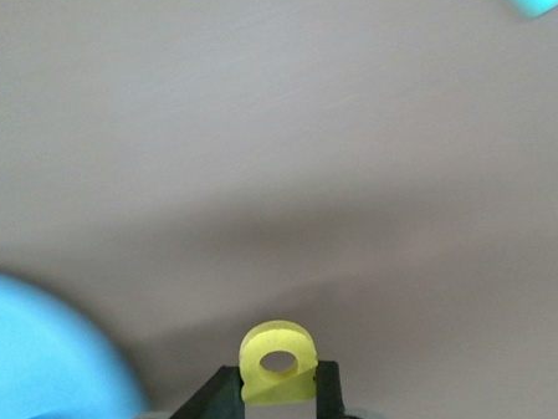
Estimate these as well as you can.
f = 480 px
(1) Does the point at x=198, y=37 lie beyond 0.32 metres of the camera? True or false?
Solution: False.
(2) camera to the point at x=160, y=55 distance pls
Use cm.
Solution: It's about 23.4 centimetres away.
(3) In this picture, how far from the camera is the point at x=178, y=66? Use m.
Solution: Approximately 0.235 metres.
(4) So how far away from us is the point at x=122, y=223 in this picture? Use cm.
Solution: Its depth is about 24.3 centimetres.
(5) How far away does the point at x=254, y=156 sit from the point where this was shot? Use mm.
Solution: About 242 millimetres from the camera.
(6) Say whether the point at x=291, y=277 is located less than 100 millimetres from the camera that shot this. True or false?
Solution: False.
